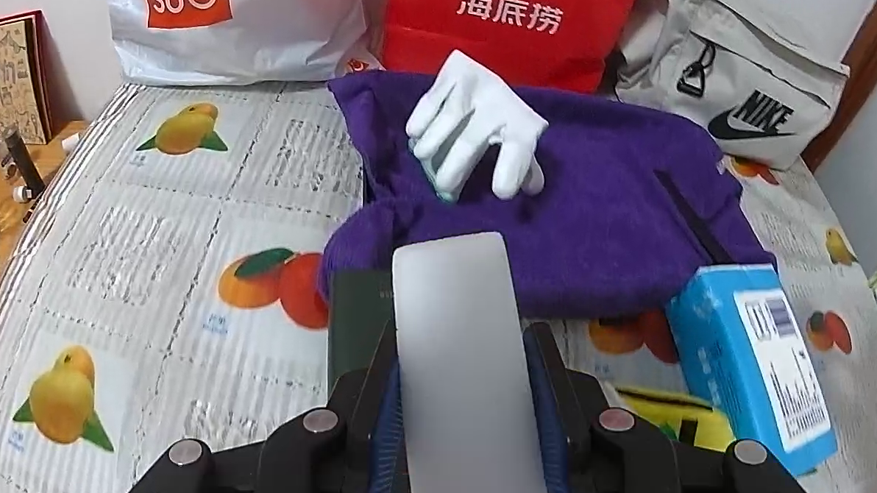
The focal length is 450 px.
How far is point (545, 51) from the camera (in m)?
0.41
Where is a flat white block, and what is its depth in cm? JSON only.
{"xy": [467, 385], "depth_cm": 9.6}
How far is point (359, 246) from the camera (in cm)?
25.3
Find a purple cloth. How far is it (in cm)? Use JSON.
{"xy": [606, 208], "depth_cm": 36.6}
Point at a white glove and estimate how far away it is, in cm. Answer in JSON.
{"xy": [473, 137], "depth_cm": 29.7}
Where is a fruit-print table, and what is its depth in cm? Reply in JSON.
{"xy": [126, 224], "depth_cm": 25.9}
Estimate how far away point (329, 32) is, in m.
0.36
